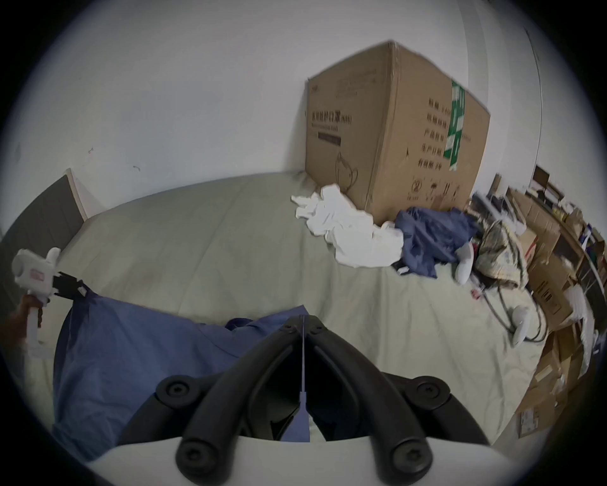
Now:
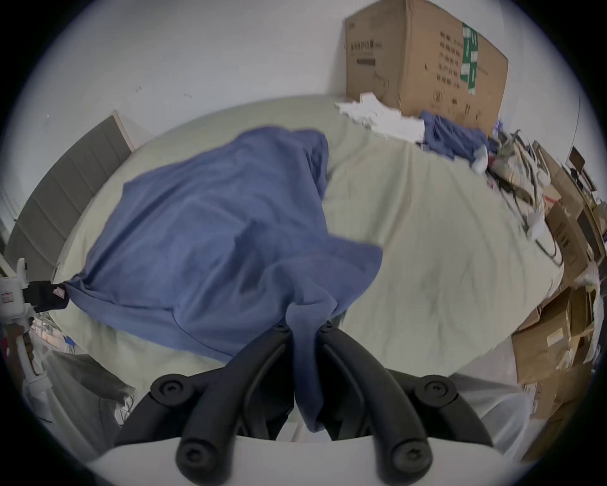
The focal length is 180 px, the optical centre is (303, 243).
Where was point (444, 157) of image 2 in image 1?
[426, 279]
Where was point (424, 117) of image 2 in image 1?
[403, 227]
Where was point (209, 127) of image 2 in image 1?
[148, 228]
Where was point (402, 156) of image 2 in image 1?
[377, 310]
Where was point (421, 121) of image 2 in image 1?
[399, 235]
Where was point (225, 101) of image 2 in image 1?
[174, 180]
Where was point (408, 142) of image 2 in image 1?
[383, 269]
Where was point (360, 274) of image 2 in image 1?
out of view
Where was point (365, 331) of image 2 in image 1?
out of view
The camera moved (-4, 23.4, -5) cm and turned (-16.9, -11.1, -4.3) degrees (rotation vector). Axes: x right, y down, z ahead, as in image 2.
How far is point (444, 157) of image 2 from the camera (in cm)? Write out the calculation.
Same point in image 1: (426, 279)
Lens distortion: too large to triangulate
Estimated depth ≈ 33.6 cm
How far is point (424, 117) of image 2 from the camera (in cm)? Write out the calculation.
Same point in image 1: (403, 227)
Lens distortion: too large to triangulate
Estimated depth ≈ 34.2 cm
